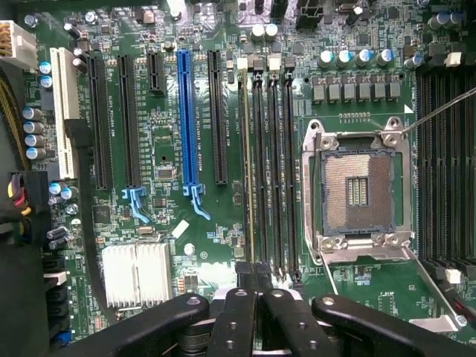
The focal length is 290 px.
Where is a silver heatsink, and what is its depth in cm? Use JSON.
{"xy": [136, 271], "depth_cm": 20.2}
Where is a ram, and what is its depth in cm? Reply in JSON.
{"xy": [247, 163], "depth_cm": 20.6}
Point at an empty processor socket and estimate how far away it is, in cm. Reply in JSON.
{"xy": [357, 190], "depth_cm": 20.6}
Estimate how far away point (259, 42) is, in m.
0.202
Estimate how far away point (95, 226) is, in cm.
20.9
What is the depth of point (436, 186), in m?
0.205
